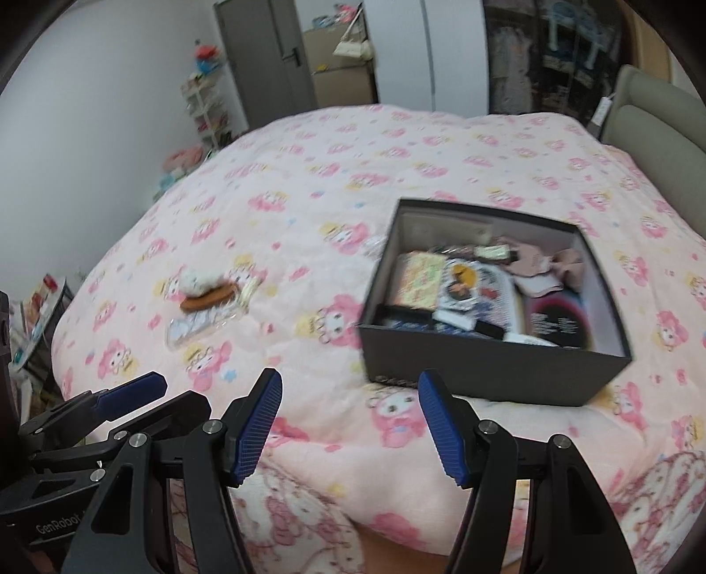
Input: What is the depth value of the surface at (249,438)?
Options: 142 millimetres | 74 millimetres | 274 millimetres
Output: 74 millimetres
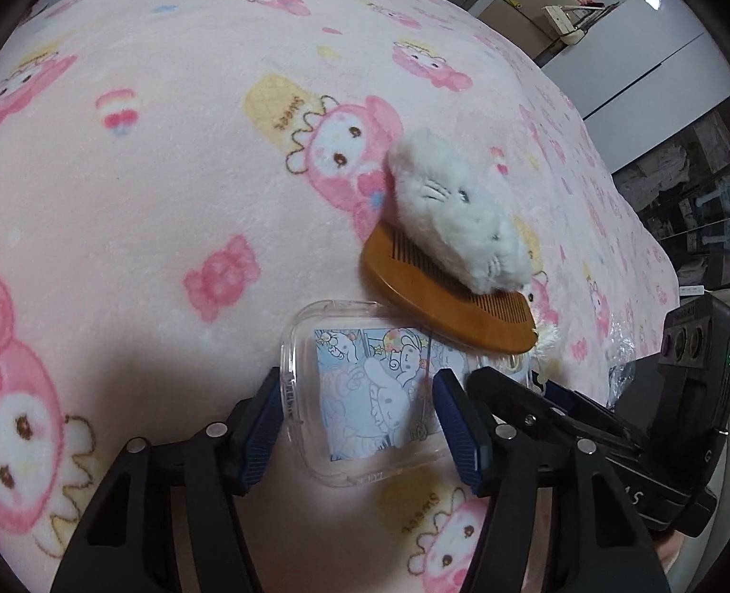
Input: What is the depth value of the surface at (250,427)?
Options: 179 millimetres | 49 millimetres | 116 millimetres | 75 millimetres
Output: 75 millimetres
